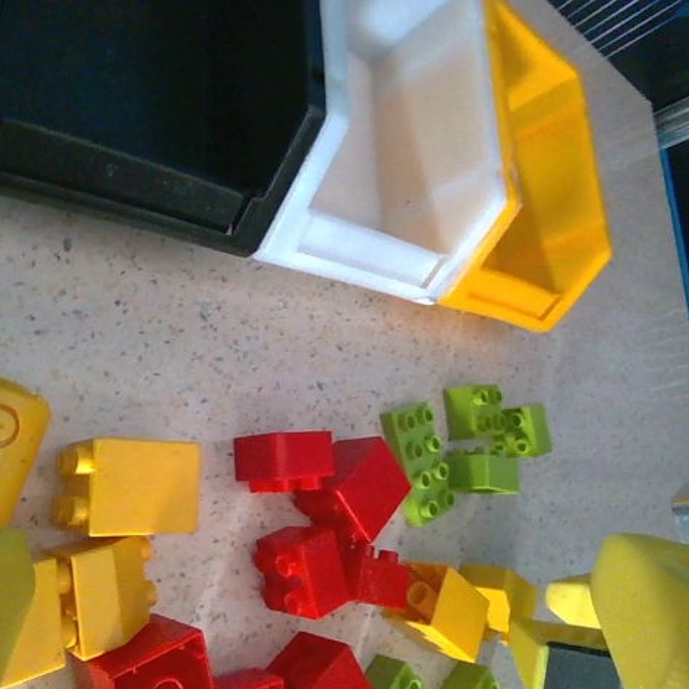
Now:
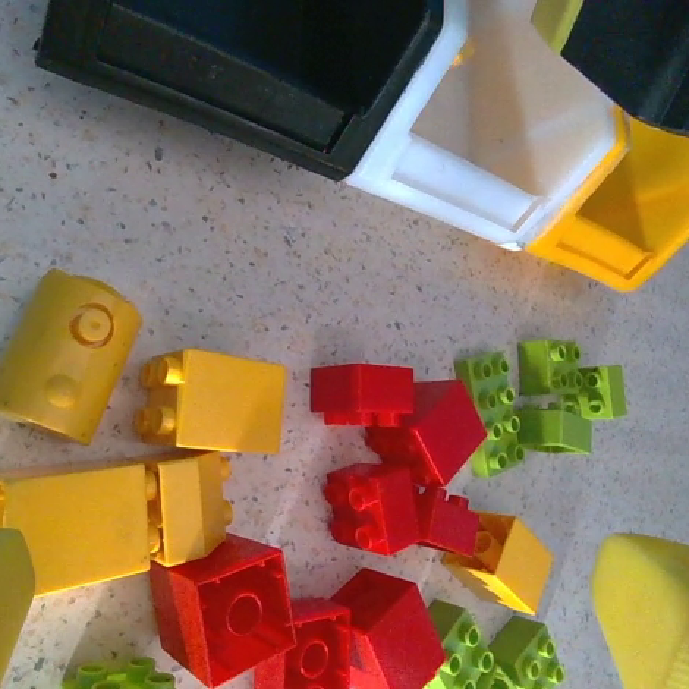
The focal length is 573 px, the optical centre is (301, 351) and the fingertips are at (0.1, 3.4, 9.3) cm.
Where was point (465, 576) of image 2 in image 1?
[405, 628]
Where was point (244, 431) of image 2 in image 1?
[158, 515]
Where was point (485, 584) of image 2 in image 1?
[424, 634]
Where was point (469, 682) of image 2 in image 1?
out of view
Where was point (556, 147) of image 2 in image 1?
[456, 207]
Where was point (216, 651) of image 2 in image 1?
out of view
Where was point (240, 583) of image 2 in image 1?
[159, 669]
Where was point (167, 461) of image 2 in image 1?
[81, 551]
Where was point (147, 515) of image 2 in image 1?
[61, 610]
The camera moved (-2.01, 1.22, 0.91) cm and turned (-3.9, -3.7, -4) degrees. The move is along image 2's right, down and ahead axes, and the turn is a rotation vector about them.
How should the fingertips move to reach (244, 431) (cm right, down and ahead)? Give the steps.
In image 1: (158, 515)
Lens distortion: small
With the camera's turn undone = (158, 515) rotated by (3.9, 3.7, 4) degrees = (189, 463)
Shift in x = 189 - 244 = -55 px
Pixels from centre = 189 - 301 = -112 px
Depth = (focal length * move right - pixels from centre * move ahead) / shift = (573 * (-2.01) - (-112) * 0.91) / (-55) = (-1151.73 - (-101.92)) / (-55) = -1049.81 / (-55) = 19.1 cm
Right of the camera = (x - centre x) * depth / focal length = (244 - 301) * 19.1 / 573 = -1.9 cm
Down from the camera = (y - centre y) * depth / focal length = (431 - 351) * 19.1 / 573 = 2.7 cm
From the fingertips = (right, down, depth) - fingertips = (-1.9, 2.7, 19.1) - (0.1, 3.4, 9.3) = (-2.0, -0.7, 9.8) cm
Between the fingers? no
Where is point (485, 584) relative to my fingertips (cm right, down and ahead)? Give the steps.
In image 1: (424, 634)
Lens distortion: small
With the camera's turn undone = (424, 634) rotated by (3.9, 3.7, 4) degrees = (440, 600)
Shift in x = 440 - 485 = -45 px
Pixels from centre = 440 - 301 = 139 px
Depth = (focal length * move right - pixels from centre * move ahead) / shift = (573 * (-2.01) - 139 * 0.91) / (-45) = (-1151.73 - 126.49) / (-45) = -1278.22 / (-45) = 28.4 cm
Right of the camera ~ 9.2 cm
Down from the camera ~ 11.7 cm
From the fingertips = (right, down, depth) - fingertips = (9.2, 11.7, 28.4) - (0.1, 3.4, 9.3) = (9.1, 8.3, 19.1) cm
Between the fingers? no
